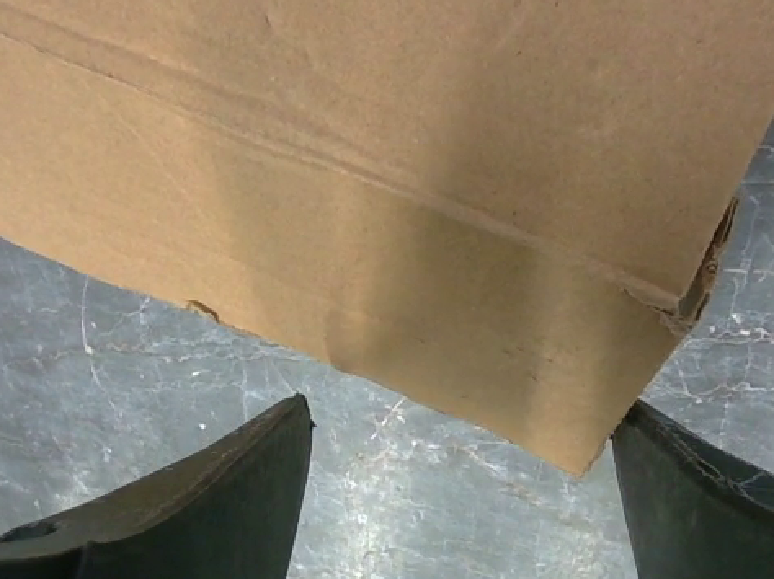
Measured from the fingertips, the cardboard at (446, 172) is 59 millimetres away.
